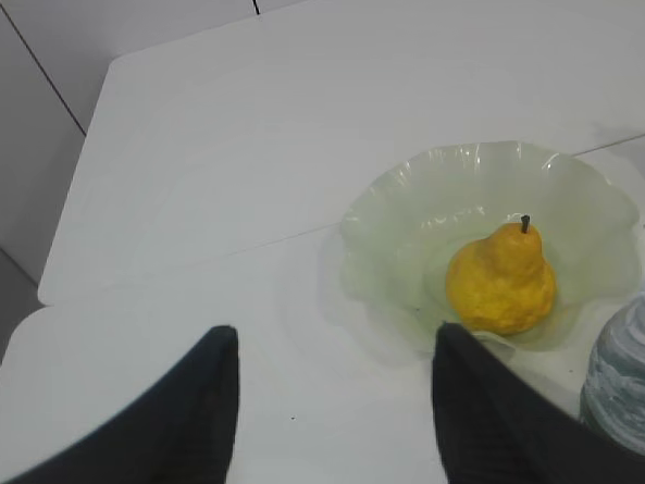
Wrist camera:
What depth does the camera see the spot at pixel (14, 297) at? about 1.231 m
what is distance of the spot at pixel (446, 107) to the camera about 0.620 m
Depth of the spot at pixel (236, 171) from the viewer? about 0.627 m
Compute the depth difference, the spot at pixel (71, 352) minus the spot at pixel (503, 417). about 0.405 m
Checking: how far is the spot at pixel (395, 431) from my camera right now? about 0.365 m
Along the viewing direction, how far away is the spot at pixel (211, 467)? about 0.098 m
